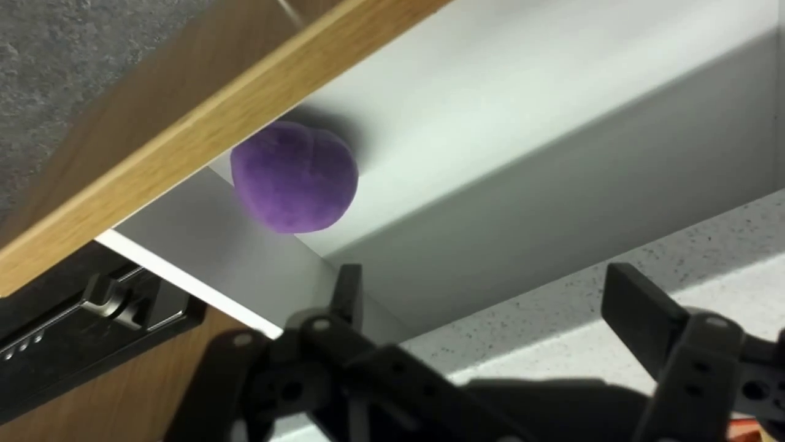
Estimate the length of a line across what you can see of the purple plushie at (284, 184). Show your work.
Real size ≈ 7.1 cm
Edge pixels: (249, 209), (345, 144)
Size in pixels = √((345 - 249)² + (209 - 144)²) = 116 px
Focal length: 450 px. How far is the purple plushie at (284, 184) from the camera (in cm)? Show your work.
Depth = focal length × real size / size in pixels = 450 × 7.1 / 116 = 27.5 cm
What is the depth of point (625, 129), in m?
0.330
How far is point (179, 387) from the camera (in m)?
0.376
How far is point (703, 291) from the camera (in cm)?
19.7
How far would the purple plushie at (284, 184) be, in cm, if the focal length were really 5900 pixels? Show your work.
Depth = focal length × real size / size in pixels = 5900 × 7.1 / 116 = 361.1 cm
